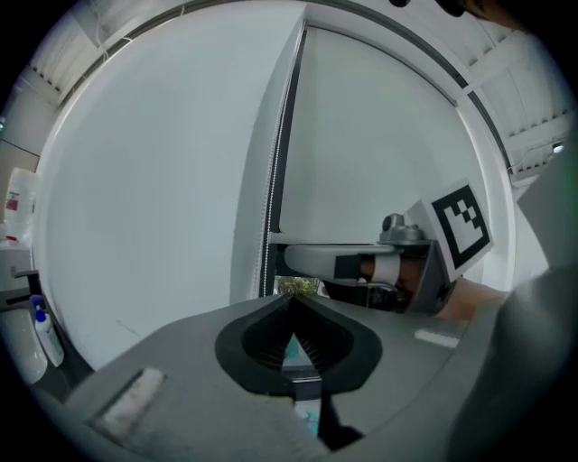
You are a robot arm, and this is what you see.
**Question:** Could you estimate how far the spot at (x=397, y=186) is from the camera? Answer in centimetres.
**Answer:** 32.1 centimetres

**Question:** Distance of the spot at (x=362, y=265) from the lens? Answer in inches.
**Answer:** 4.0 inches

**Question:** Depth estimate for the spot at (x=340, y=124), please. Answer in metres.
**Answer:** 0.309 metres

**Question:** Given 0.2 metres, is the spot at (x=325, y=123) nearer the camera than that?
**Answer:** No

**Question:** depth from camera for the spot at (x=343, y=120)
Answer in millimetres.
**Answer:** 311 millimetres

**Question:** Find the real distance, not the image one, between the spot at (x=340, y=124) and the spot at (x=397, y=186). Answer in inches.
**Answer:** 9.3 inches

